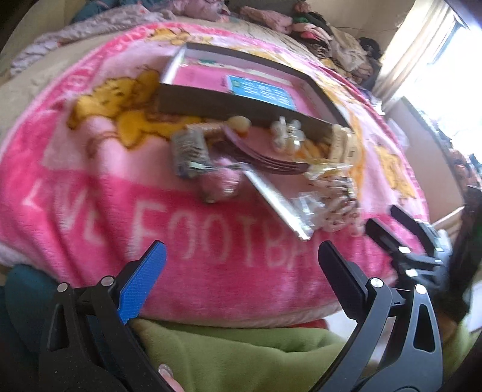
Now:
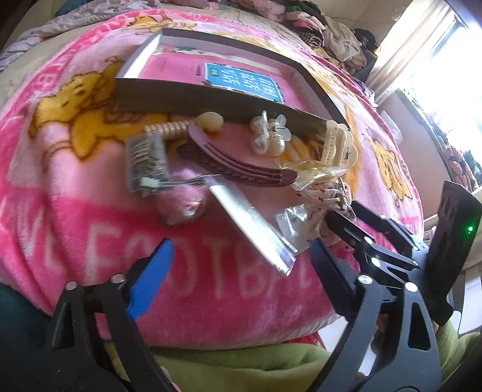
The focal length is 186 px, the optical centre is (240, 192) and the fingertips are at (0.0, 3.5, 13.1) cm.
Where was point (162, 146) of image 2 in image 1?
[203, 140]
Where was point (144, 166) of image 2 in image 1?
[189, 154]
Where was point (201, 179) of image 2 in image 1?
[237, 165]
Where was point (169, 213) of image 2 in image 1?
[212, 189]
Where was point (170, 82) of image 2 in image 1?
[203, 89]
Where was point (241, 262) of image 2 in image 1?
[267, 237]
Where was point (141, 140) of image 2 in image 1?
[184, 135]
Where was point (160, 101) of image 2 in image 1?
[195, 105]
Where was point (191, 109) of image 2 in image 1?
[221, 114]
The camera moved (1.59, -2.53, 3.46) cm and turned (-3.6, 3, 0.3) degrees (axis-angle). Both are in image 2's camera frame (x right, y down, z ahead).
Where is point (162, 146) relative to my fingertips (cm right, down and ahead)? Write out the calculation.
Same point in image 1: (203, 140)
Lens distortion: too large to triangulate
Depth ~ 13.4 cm
Right of the camera ~ -6.1 cm
Down from the camera ~ -3.6 cm
Offset = (right, down, depth) - fingertips = (-6.1, -3.6, 13.4) - (0.0, 3.5, 13.1) = (-6.1, -7.1, 0.3) cm
Is that point where the fingertips would close? no
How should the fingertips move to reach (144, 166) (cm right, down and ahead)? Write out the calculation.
Same point in image 1: (189, 154)
Lens distortion: too large to triangulate
Depth ~ 12.1 cm
Right of the camera ~ -7.0 cm
Down from the camera ~ -1.9 cm
Offset = (right, down, depth) - fingertips = (-7.0, -1.9, 12.1) - (0.0, 3.5, 13.1) = (-7.0, -5.4, -1.0) cm
Is that point where the fingertips would close? no
